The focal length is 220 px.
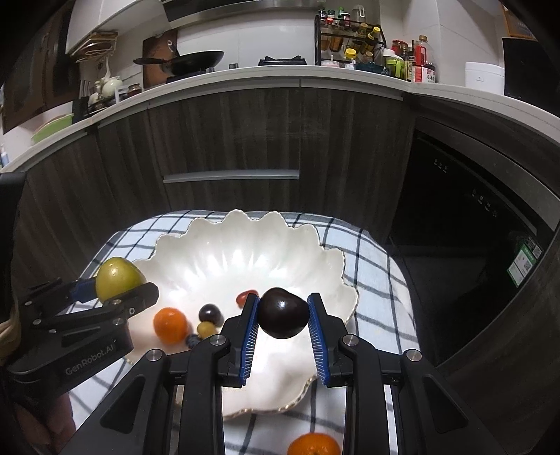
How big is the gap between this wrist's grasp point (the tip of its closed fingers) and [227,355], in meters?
0.064

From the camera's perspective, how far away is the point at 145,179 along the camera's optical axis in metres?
0.804

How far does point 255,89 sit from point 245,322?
72.8 cm

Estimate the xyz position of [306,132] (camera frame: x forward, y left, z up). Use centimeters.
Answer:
(66.4, -7.8, 37.4)

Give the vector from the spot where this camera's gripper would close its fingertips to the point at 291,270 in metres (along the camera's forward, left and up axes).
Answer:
(0.166, -0.010, -0.003)

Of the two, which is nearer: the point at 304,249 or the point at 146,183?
the point at 304,249

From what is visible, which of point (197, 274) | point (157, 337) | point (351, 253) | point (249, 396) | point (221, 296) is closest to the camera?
point (249, 396)

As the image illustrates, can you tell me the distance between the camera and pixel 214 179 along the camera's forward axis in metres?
0.795

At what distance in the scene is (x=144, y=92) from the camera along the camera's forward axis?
1.756 feet

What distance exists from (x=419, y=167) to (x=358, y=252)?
1.561ft

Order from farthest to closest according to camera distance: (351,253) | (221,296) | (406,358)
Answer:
(351,253)
(221,296)
(406,358)

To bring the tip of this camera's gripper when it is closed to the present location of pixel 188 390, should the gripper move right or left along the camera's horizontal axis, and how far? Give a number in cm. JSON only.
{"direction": "left", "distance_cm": 2.9}

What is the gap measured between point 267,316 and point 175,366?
5.4 centimetres

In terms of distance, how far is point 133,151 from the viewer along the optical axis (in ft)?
2.346

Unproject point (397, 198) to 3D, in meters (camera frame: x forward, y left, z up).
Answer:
(0.789, -0.472, 0.178)

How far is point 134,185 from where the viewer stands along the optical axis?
826 millimetres

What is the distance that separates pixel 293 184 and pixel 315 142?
0.183m

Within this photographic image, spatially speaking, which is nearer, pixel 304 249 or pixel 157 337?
pixel 157 337

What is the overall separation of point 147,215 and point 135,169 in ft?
0.831

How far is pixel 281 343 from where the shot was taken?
8.84 inches

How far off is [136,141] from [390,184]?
106.8 cm

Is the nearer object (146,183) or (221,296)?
(221,296)

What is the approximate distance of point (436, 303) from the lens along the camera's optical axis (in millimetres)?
479

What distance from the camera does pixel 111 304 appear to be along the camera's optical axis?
0.097m

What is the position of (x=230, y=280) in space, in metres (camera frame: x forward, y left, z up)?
(0.305, 0.078, -0.056)

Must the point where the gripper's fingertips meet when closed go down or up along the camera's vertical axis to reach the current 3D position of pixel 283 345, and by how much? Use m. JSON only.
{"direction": "down", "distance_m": 0.080}

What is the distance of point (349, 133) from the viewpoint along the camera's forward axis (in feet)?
2.126
